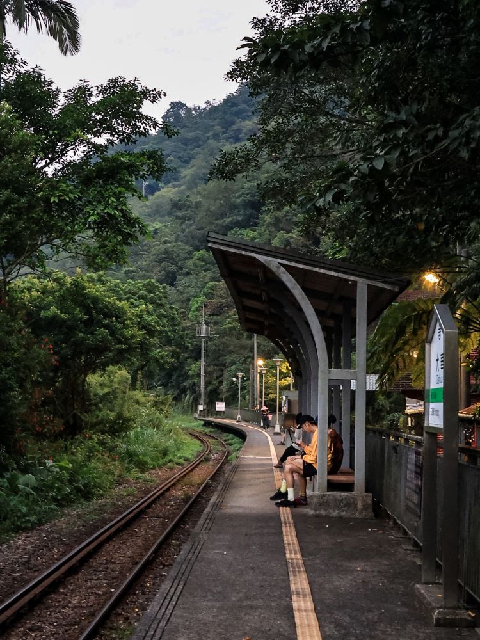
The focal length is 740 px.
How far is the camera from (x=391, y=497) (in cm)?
945

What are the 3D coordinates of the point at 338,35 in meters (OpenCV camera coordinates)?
(0.84, -2.40, 6.29)

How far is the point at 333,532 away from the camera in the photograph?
913 cm

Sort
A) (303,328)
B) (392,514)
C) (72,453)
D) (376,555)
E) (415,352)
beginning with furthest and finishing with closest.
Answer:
(72,453), (415,352), (303,328), (392,514), (376,555)

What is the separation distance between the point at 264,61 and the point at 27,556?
20.9 feet

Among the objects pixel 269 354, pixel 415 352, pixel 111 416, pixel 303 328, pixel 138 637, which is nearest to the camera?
pixel 138 637

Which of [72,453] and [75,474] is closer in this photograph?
[75,474]

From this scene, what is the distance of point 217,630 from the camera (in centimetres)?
530

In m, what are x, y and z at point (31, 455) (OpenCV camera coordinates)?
(-4.04, 2.62, 14.38)

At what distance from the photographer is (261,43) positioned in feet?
21.2

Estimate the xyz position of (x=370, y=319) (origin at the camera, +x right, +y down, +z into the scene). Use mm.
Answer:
(2194, -16, 12477)

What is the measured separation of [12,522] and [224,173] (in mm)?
8170

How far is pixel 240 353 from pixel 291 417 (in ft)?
154

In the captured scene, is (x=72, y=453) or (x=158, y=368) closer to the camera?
(x=72, y=453)

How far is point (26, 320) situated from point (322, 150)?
943 cm

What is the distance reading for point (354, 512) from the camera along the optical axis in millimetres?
10227

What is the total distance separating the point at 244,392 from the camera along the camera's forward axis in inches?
2960

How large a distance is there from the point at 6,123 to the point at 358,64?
596cm

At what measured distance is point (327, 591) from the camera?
20.8 feet

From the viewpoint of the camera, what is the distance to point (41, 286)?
2141 centimetres

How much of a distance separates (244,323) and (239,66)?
6241 mm

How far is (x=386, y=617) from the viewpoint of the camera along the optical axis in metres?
5.60

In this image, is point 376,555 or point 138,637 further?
point 376,555
